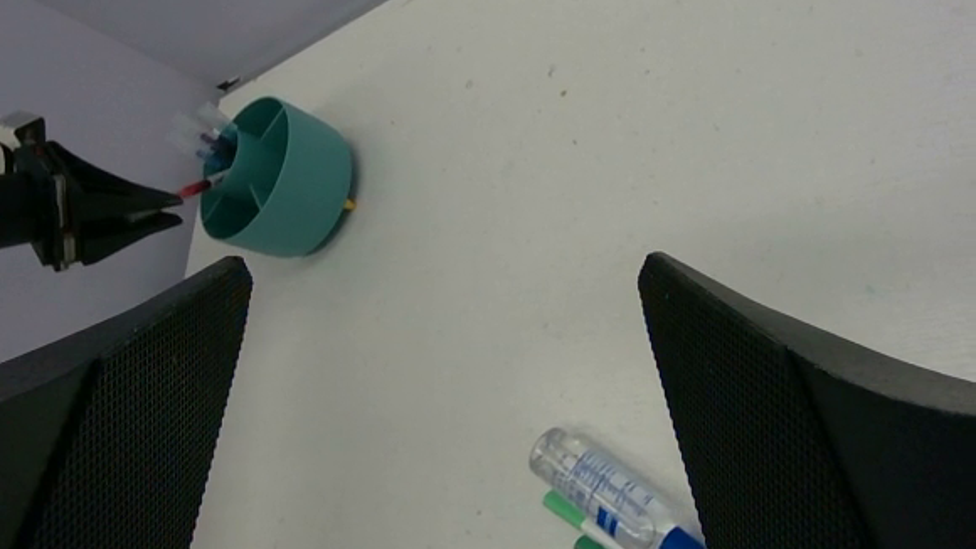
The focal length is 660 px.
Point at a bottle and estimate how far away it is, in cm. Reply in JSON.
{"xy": [574, 463], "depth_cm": 38.9}
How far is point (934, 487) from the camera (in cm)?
6.1
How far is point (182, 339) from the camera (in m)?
0.114
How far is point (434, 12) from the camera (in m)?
0.681
